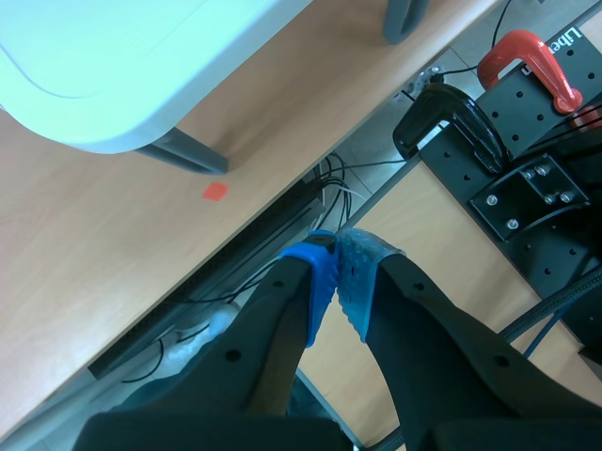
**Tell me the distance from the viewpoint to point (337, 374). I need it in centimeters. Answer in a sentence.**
From where the picture was taken, point (337, 374) is about 38.7 cm away.

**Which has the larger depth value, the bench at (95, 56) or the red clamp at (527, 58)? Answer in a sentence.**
As for the bench at (95, 56) and the red clamp at (527, 58), the farther away is the red clamp.

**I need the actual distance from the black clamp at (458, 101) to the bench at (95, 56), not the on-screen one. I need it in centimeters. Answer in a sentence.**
Measured in 3D, the distance from the black clamp at (458, 101) to the bench at (95, 56) is 29.0 cm.

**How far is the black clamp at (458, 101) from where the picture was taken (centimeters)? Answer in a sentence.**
The black clamp at (458, 101) lies at roughly 33.5 cm from the camera.

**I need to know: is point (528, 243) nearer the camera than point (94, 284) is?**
Yes

